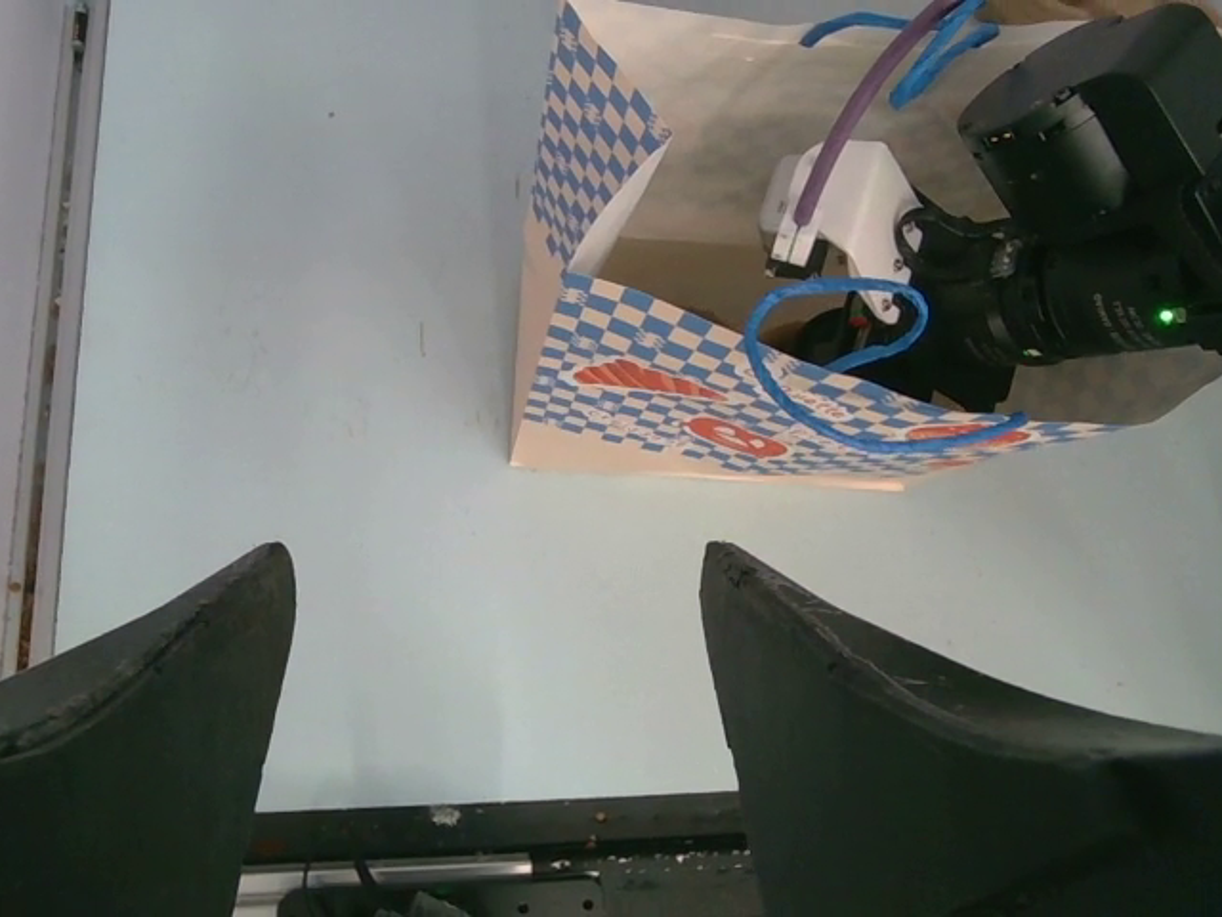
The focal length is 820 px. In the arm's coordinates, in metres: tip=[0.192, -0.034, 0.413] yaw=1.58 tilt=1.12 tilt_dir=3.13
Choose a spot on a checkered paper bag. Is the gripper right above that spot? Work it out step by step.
Checkered paper bag: at (688, 96)
Spot straight below the gripper: (484, 632)
Offset right in the image ≈ 0.098 m
Offset up in the image ≈ 0.248 m
Image right, in the arm's axes = (cos(yaw), sin(yaw)) = (cos(1.58), sin(1.58)) = (-0.009, 1.000)
Image up, in the arm's axes = (-sin(yaw), cos(yaw)) = (-1.000, -0.009)
Move = offset right × image right + offset up × image up = 0.098 × (-0.009, 1.000) + 0.248 × (-1.000, -0.009) = (-0.249, 0.096) m
New position = tip + move = (0.192, -0.034) + (-0.249, 0.096) = (-0.057, 0.062) m
Distance to move = √((-0.249)² + 0.096²) = 0.267 m
Lined up (within 0.02 m)? 0.267 ≥ 0.02, so no
